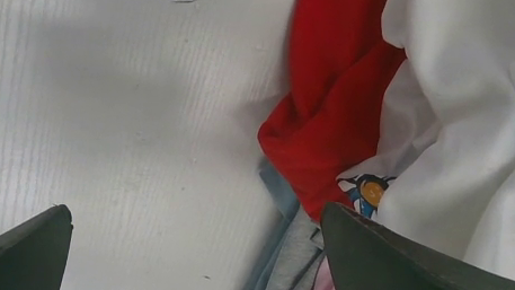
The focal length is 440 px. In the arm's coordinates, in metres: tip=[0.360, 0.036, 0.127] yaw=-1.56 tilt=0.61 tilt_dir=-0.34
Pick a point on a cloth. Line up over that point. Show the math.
Cloth: at (323, 129)
Spot straight below the gripper: (150, 135)
Error right in the picture ≈ 0.085 m
Error up in the picture ≈ 0.008 m
Picture right, in the arm's axes = (cos(yaw), sin(yaw)) = (cos(-1.56), sin(-1.56)) = (0.011, -1.000)
Picture up, in the arm's axes = (-sin(yaw), cos(yaw)) = (1.000, 0.011)
Move = error right × picture right + error up × picture up = 0.085 × (0.011, -1.000) + 0.008 × (1.000, 0.011) = (0.009, -0.085) m
New position = tip + move = (0.360, 0.036) + (0.009, -0.085) = (0.369, -0.049) m
Length of the move = √(0.009² + (-0.085)²) = 0.085 m
Lined up before the move (within 0.02 m)? 0.085 ≥ 0.02, so no
